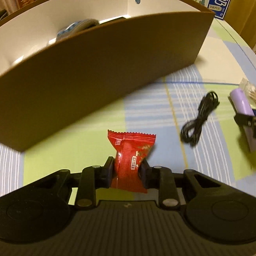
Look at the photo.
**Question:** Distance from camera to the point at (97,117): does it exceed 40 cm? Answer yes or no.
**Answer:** No

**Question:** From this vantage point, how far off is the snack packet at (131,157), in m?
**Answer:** 0.136 m

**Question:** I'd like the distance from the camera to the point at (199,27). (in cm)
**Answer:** 15.3 cm

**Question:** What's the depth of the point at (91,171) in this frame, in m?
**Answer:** 0.096 m

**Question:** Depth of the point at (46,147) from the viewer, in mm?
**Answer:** 175 mm

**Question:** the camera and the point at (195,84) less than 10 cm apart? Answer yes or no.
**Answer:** No

